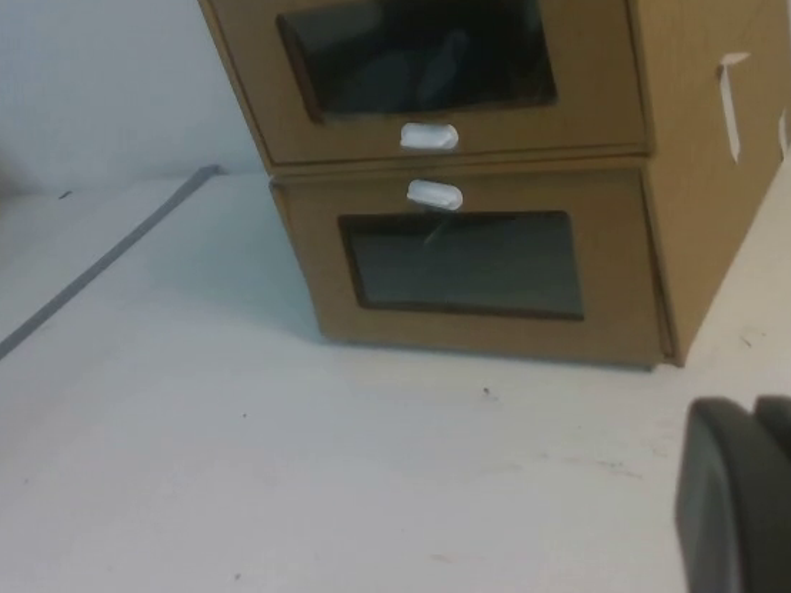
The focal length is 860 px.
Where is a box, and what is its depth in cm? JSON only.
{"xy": [581, 103], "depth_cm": 45.9}
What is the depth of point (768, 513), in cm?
8.3
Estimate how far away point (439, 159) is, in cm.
52.8
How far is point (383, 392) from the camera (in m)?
0.610
